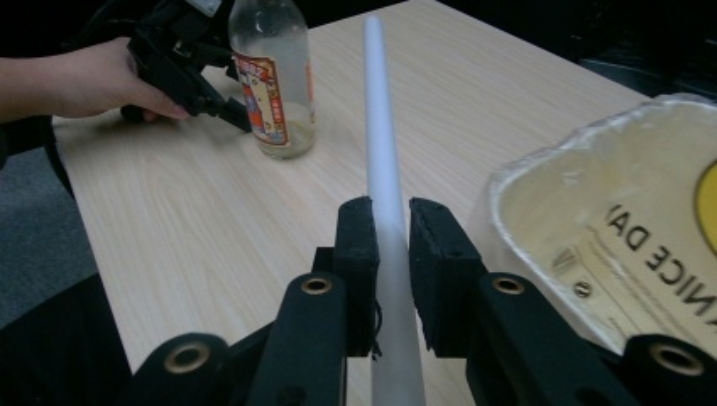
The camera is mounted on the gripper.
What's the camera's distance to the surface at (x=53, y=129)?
15 inches from the camera.
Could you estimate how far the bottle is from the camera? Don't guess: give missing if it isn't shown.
Its depth is about 12 inches.
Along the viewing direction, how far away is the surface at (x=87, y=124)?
About 16 inches.
